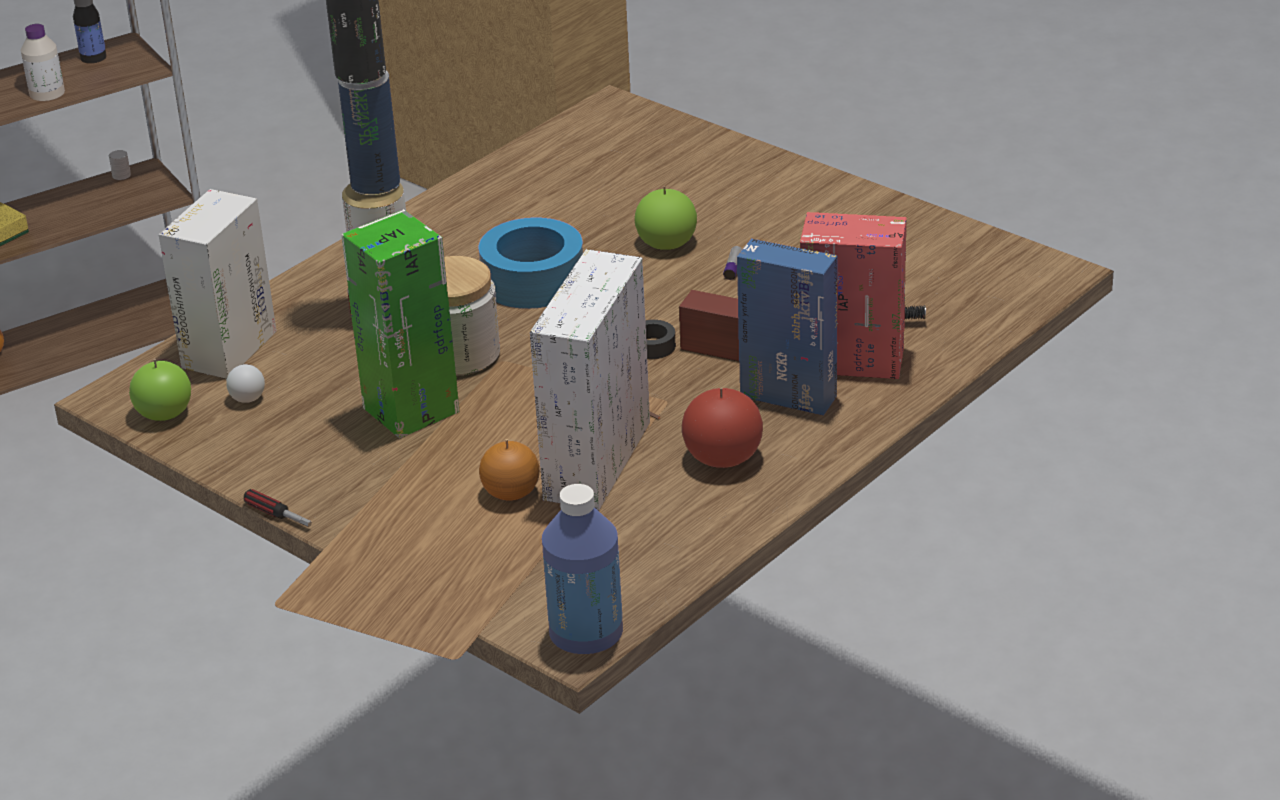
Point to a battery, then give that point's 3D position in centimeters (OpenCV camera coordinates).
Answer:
(731,263), at (10.2, -15.2, 282.2)

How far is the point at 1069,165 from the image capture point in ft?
15.435

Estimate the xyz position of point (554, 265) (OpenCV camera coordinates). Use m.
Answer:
(-0.093, -0.147, 2.770)

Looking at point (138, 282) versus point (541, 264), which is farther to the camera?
point (138, 282)

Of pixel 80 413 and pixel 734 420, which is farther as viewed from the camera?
pixel 80 413

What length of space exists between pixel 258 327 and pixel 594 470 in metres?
0.484

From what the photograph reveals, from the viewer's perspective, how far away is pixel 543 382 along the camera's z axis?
241.4 centimetres

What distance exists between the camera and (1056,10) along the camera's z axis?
17.165 ft

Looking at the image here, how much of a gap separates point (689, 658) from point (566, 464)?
118.6 cm

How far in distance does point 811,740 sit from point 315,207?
170.5 cm

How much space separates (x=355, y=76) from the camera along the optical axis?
260.0cm

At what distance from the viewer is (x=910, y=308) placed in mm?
2717

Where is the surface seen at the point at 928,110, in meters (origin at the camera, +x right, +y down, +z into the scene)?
(0.557, -0.559, 4.902)

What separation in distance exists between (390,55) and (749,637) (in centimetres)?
150.5

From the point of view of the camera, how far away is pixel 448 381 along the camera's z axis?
2.600m

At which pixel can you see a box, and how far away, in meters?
[591, 375], 2.393 meters

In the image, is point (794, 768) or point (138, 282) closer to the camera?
point (794, 768)

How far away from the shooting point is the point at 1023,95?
4936mm

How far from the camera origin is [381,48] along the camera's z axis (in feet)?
8.540
